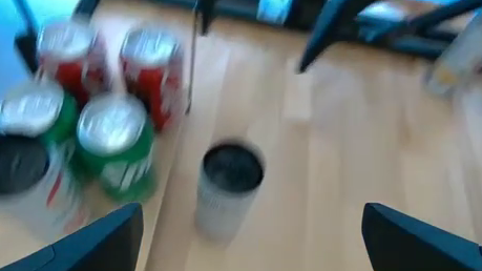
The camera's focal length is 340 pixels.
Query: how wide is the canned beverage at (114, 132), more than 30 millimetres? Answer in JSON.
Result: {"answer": true}
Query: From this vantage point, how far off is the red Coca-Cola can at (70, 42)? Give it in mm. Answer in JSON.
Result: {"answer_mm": 325}
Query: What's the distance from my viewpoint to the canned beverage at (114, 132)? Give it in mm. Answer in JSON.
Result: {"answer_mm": 282}
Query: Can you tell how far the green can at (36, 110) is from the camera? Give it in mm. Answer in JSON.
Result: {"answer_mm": 284}
